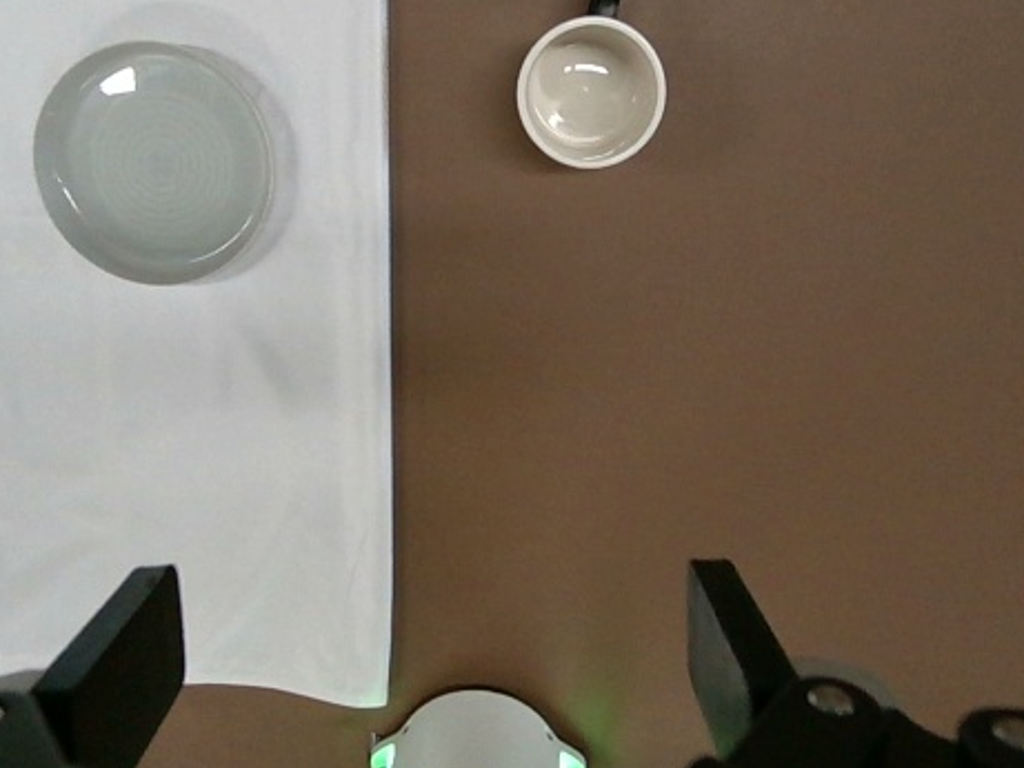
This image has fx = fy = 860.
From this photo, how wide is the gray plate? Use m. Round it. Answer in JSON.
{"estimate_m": 0.18}
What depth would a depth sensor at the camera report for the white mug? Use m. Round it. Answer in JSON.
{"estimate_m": 0.63}
